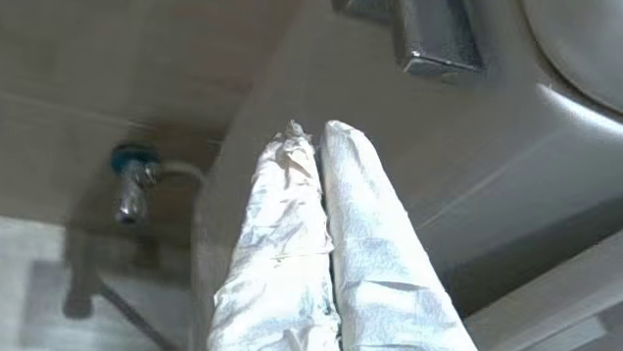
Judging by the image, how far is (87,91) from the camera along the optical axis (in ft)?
1.874

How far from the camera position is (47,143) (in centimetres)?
64.9

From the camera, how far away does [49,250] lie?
2.641 ft

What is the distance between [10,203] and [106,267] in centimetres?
15.0

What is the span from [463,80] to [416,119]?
3.2 cm

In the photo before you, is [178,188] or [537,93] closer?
[537,93]

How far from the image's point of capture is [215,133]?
62.5 cm

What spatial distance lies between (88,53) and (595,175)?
44.4cm

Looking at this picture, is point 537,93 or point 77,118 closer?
point 537,93

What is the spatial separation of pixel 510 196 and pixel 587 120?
0.038m

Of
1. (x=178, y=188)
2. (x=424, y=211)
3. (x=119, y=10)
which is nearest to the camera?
(x=424, y=211)

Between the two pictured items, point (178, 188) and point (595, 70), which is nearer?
point (595, 70)

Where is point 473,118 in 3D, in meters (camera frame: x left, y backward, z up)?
(-0.048, -0.195, 0.017)

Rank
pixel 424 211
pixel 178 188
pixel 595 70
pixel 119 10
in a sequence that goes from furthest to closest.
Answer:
pixel 178 188 > pixel 119 10 > pixel 424 211 > pixel 595 70

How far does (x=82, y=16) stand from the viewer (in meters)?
0.488

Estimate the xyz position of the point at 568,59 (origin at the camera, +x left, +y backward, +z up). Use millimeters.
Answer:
(-64, -166, 29)

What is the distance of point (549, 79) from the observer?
17.3cm

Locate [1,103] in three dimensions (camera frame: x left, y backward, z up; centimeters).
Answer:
(29.5, -58.4, 6.8)

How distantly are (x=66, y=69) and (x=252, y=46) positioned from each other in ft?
0.551

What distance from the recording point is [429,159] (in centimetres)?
21.5

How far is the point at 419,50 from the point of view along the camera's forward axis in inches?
7.27

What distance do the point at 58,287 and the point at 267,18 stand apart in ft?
1.609

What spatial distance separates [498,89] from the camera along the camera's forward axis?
187 millimetres
